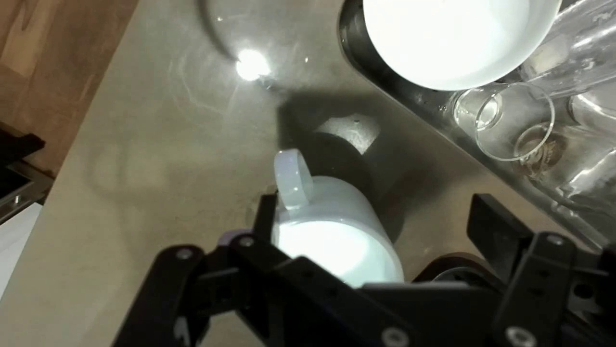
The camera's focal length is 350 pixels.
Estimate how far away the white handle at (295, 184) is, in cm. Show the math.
Physical size ~ 3.1 cm
Opposite edges: (286, 150), (301, 207)
Size in the image = sqrt((301 - 286)**2 + (207 - 150)**2) = 59 px
Depth = focal length * physical size / size in the image = 350 * 3.1 / 59 = 18.4 cm
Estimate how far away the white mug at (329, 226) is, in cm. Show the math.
Physical size ~ 7.9 cm
Opposite edges: (278, 193), (402, 274)
Size in the image = sqrt((402 - 278)**2 + (274 - 193)**2) = 148 px
Depth = focal length * physical size / size in the image = 350 * 7.9 / 148 = 18.7 cm
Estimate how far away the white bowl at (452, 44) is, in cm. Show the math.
Physical size ~ 14.2 cm
Opposite edges: (374, 45), (538, 45)
Size in the image = 538 - 374 = 164 px
Depth = focal length * physical size / size in the image = 350 * 14.2 / 164 = 30.3 cm
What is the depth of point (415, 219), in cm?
25.3
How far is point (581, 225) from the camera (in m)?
0.403
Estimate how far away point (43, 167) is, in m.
1.223
